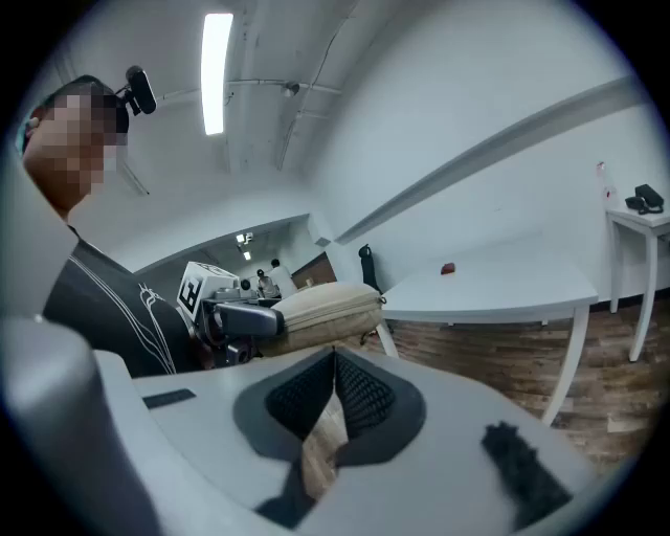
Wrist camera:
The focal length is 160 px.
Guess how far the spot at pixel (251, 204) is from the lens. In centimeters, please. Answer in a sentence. The depth of the spot at pixel (251, 204) is 246.3 cm.
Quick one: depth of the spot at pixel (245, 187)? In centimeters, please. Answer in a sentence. The z-distance from the camera to the spot at pixel (245, 187) is 245.0 cm.
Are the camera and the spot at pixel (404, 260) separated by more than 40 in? yes
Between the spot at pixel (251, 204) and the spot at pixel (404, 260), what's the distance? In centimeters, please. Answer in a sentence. Between the spot at pixel (251, 204) and the spot at pixel (404, 260), the distance is 258.3 cm.
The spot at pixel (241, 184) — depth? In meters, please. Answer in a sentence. The distance between the lens and the spot at pixel (241, 184) is 2.426 m.
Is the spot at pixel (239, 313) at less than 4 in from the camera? no
